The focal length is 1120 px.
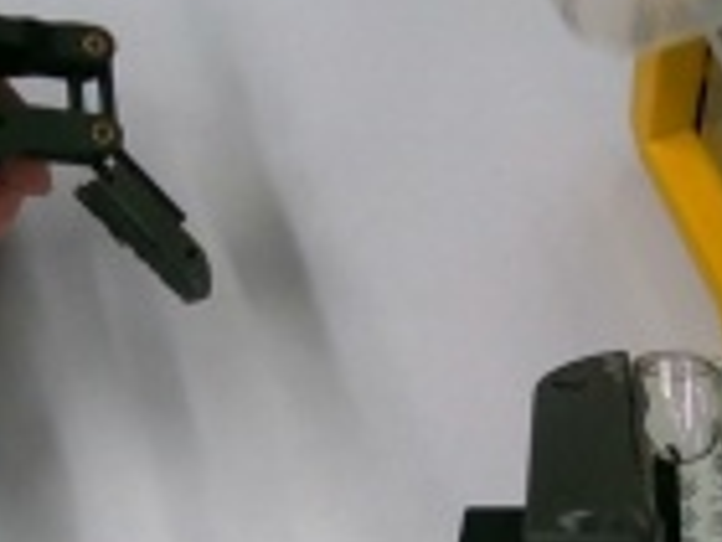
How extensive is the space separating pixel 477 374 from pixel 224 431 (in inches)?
2.98

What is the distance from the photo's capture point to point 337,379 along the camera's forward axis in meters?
0.341

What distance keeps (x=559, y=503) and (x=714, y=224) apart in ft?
0.851

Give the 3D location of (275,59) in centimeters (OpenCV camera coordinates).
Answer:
(-2.7, -7.2, 40.6)

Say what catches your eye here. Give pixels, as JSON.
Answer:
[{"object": "small clear plastic tube", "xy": [683, 420]}]

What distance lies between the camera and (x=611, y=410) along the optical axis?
8.9 cm

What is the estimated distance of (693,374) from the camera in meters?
0.089

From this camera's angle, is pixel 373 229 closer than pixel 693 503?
No

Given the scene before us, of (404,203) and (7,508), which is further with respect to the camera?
(404,203)

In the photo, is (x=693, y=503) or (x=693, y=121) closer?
(x=693, y=503)

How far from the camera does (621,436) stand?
8.5 cm

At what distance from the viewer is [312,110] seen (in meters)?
0.393

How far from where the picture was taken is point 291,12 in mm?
416

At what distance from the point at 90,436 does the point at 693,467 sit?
0.918 feet

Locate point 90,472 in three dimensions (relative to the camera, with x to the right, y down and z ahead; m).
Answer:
(-0.076, 0.059, 0.339)

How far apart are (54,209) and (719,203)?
8.38 inches

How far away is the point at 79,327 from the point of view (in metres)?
0.364

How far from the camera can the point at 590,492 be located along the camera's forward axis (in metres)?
0.078
